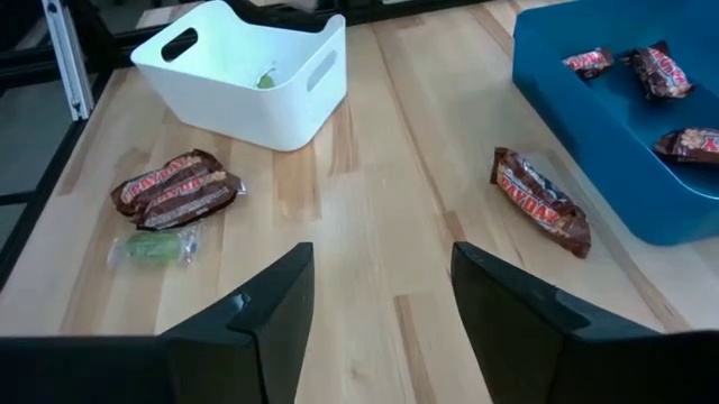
Camera directions only: what left/right, up/down and forward/back move takes the blue tray seen at (x=608, y=124) to the sweet seen at (x=540, y=200)? Left by 47 millimeters, down by 56 millimeters, forward by 6 millimeters
Would the sweet turn out narrow enough for fingers spreading to 10 millimeters? (Y/N) N
